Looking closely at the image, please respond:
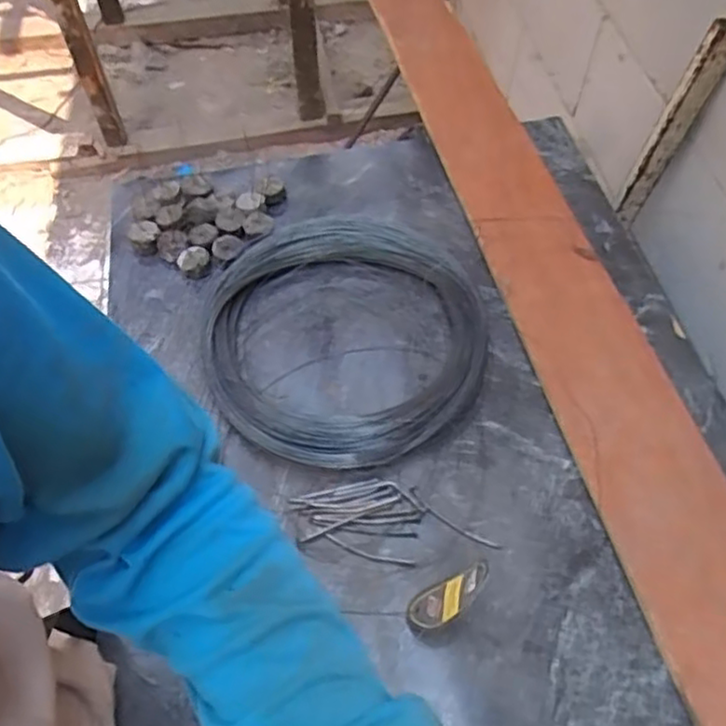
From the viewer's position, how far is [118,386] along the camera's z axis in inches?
13.14

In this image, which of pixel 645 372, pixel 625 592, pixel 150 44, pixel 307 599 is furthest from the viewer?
pixel 150 44

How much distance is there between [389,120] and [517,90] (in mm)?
555

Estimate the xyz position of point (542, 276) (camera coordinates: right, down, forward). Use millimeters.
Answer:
(200, -97, 758)

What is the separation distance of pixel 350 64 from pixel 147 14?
25.48 inches

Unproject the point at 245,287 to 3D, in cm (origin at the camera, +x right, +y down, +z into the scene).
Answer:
(-12.9, -8.3, 73.7)

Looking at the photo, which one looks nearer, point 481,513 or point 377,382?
point 481,513

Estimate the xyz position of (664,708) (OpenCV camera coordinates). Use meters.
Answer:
(0.234, 0.268, 0.541)

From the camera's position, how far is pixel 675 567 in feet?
1.93

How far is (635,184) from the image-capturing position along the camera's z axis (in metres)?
0.93

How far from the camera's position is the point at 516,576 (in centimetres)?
59.8

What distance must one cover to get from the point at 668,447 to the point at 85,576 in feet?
1.70

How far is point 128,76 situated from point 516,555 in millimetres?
1911

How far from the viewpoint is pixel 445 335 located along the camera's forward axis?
2.409ft

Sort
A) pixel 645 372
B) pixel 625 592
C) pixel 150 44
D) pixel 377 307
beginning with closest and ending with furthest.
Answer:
pixel 625 592, pixel 645 372, pixel 377 307, pixel 150 44

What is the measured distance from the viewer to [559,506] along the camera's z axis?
0.63m

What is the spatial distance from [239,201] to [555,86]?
747 mm

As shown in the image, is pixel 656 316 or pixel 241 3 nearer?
pixel 656 316

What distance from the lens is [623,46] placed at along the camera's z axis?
1017 mm

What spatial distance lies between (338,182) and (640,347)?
0.42 m

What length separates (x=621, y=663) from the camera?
0.56m

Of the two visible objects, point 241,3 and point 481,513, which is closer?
point 481,513

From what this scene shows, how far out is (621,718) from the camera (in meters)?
0.54
